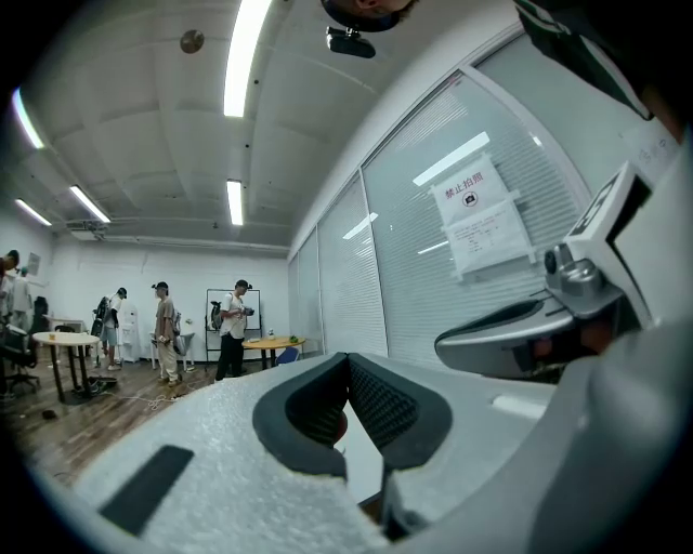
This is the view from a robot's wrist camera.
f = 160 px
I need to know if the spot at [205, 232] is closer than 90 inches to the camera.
no

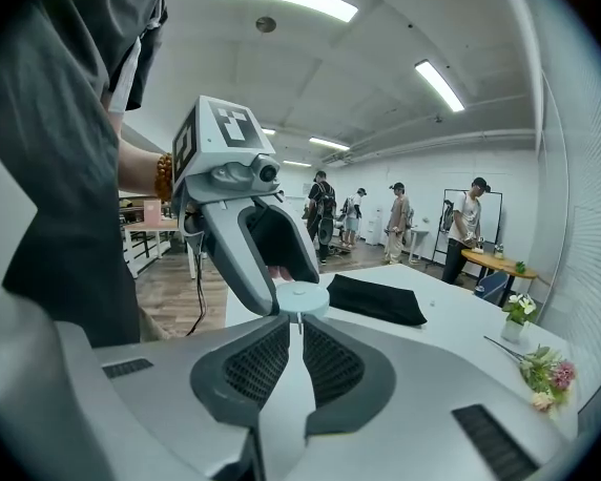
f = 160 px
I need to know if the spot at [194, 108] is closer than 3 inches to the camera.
no

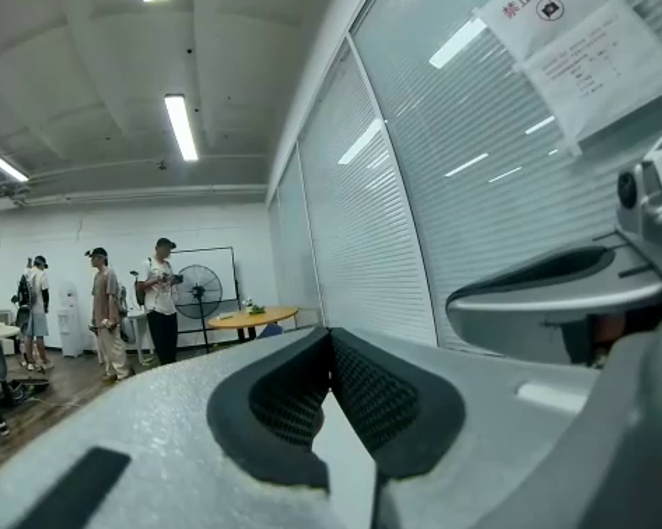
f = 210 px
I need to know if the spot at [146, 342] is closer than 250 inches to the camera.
yes

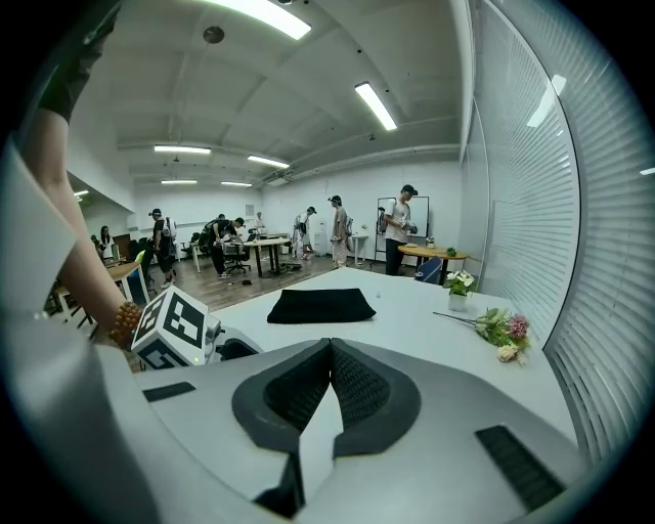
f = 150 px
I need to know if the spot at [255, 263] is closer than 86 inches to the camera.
no

